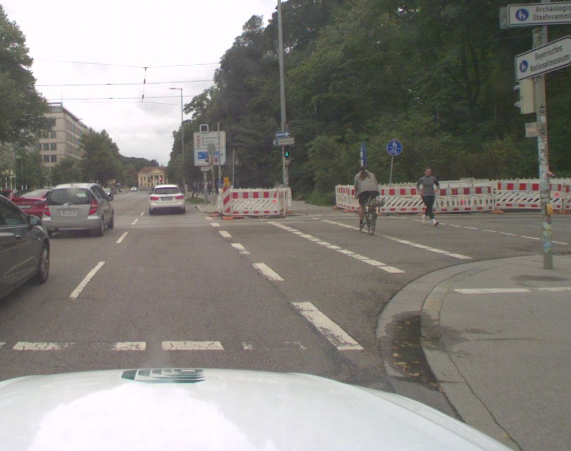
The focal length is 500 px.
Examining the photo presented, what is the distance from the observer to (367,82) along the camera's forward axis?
38809mm

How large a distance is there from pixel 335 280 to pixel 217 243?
197 inches

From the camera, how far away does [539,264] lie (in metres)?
10.0

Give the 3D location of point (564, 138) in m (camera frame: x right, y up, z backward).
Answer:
(13.21, 4.41, -28.92)

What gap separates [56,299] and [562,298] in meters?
6.27

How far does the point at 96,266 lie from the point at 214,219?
11472mm

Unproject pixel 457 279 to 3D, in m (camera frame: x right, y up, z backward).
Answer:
(2.40, -0.76, -8.45)

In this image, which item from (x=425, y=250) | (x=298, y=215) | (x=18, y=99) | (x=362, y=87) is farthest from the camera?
(x=18, y=99)

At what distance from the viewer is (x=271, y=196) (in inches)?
788

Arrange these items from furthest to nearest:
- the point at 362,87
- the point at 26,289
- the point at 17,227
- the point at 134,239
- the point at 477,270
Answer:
the point at 362,87 > the point at 134,239 > the point at 477,270 > the point at 26,289 > the point at 17,227

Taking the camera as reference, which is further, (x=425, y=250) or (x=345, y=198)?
(x=345, y=198)

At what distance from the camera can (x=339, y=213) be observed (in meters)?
21.8

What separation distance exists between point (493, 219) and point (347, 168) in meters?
13.0

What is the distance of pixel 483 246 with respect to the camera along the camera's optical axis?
41.1 ft

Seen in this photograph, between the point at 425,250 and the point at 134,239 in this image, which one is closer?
the point at 425,250

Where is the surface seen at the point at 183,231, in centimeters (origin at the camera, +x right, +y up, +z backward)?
(-317, -22, -1499)

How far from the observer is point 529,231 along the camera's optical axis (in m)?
15.4

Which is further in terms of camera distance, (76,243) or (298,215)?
(298,215)

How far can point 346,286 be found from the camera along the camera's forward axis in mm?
7703

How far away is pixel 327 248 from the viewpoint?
11796 mm

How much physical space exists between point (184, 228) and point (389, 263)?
835 centimetres

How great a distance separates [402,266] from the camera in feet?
31.4

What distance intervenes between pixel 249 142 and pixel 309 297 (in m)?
34.9
